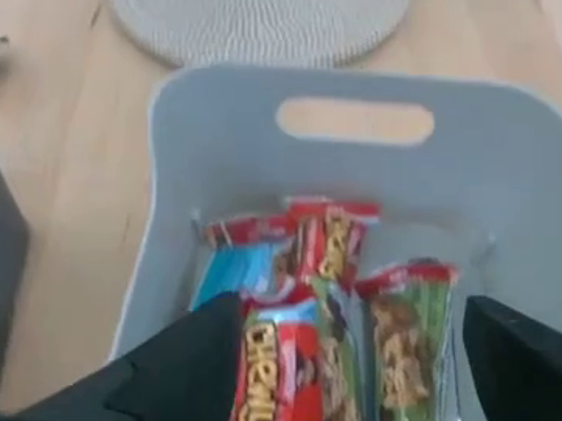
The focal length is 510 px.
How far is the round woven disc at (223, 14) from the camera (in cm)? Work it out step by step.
Real span ~ 17.4 cm
Endpoints: (117, 14), (402, 14)
Span in pixels = 402 - 117 = 285 px
Depth = focal length * real span / span in pixels = 510 * 17.4 / 285 = 31.1 cm
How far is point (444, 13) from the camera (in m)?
0.326
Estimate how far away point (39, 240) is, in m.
0.223
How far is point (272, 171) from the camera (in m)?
0.206
